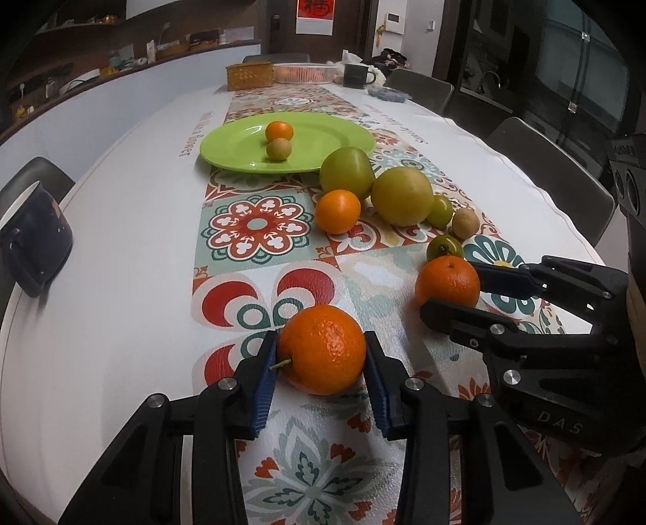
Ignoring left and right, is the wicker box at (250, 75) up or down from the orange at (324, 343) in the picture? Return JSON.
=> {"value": "up"}
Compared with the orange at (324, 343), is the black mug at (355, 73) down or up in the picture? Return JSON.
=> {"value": "up"}
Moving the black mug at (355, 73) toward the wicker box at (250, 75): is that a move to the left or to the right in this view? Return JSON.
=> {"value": "left"}
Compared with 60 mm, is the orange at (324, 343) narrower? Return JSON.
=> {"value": true}
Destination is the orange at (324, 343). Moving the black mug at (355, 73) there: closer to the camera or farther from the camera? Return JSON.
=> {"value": "closer"}
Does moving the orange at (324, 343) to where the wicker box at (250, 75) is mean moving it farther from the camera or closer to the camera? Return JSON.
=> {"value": "farther"}
